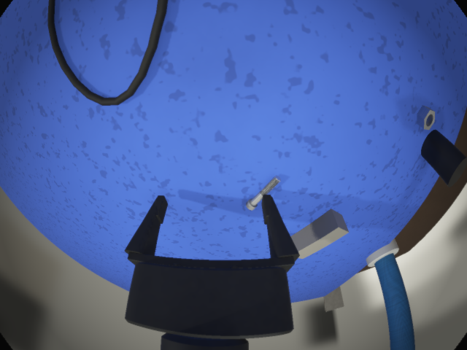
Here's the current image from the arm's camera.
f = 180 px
<question>Is the bolt less than 2.7 cm away from the gripper tips or not?</question>
<answer>No.</answer>
<question>The block sideways from the fingers: how far? Roughly is fine. Reply in plain English.</question>
<answer>Looks like 11 cm right.</answer>
<question>Give the lateral move that would center the gripper on the nut. Roughly is fine. Reply in plain English.</question>
<answer>About 18 cm right.</answer>
<question>How far is it from the fingertips to point x=263, y=19? Roughly is fine. Reply in plain English.</question>
<answer>About 13 cm straight-line.</answer>
<question>Euclidean distance, fingertips → point x=160, y=9? Roughly is fine. Reply in plain English.</question>
<answer>About 14 cm from point x=160, y=9.</answer>
<question>aligned with point x=203, y=100 within 3.4 cm?</question>
<answer>No.</answer>
<question>If I'm looking through this camera, how far away is the block? Roughly is fine. Reply in plain English.</question>
<answer>Approximately 16 cm.</answer>
